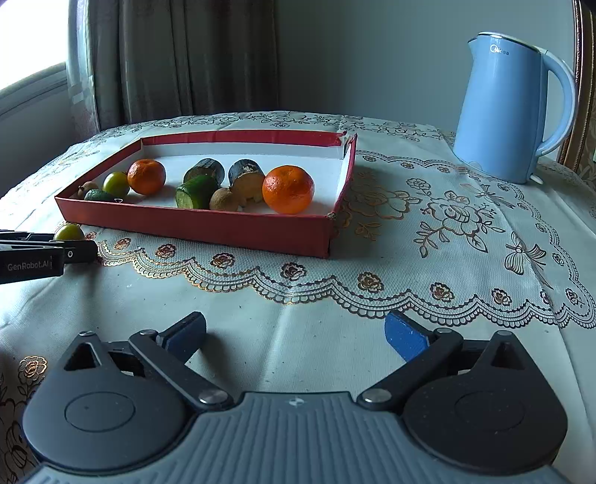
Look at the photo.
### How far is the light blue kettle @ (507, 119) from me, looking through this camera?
roughly 28.8 centimetres

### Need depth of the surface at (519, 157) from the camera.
roughly 30.4 centimetres

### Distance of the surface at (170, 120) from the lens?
roughly 59.9 centimetres

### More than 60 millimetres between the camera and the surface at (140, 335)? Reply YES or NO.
YES

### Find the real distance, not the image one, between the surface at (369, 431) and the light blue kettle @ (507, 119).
roughly 44.4 centimetres

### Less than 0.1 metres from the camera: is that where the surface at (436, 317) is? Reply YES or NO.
NO

